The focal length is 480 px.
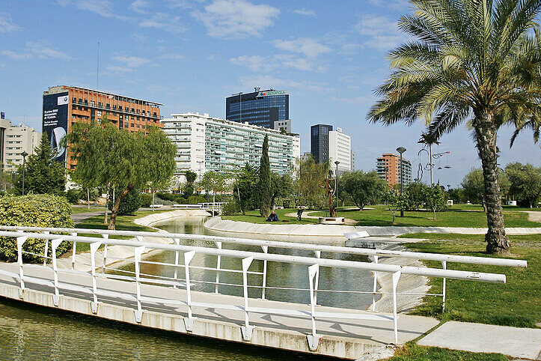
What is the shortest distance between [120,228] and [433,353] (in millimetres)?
30175

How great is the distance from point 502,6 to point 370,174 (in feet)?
143

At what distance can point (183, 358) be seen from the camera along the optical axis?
828 cm

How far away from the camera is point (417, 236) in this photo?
2532 cm

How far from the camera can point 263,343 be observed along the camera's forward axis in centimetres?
779

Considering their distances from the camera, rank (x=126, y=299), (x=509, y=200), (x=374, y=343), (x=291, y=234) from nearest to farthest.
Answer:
(x=374, y=343) < (x=126, y=299) < (x=291, y=234) < (x=509, y=200)

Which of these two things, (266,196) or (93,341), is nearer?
(93,341)

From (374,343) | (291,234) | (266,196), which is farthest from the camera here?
(266,196)

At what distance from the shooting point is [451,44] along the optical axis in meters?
17.0

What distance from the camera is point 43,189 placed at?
4434 cm

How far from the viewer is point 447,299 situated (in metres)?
10.2

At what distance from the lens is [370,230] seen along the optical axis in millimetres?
30965

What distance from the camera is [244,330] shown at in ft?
25.8

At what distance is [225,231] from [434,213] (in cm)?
1724

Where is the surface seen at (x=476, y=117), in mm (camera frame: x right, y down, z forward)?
(7207, -2219, 16864)

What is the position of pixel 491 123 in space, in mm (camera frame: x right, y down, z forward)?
(7562, -1934, 16455)

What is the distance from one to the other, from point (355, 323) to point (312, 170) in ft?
189

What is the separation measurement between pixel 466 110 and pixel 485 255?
18.8ft

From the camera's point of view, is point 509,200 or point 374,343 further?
point 509,200

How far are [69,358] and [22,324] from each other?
2.91 meters

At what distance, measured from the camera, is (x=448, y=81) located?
54.6ft

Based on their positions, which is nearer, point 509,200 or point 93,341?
point 93,341

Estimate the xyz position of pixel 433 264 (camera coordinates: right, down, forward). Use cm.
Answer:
(558, 285, 1657)
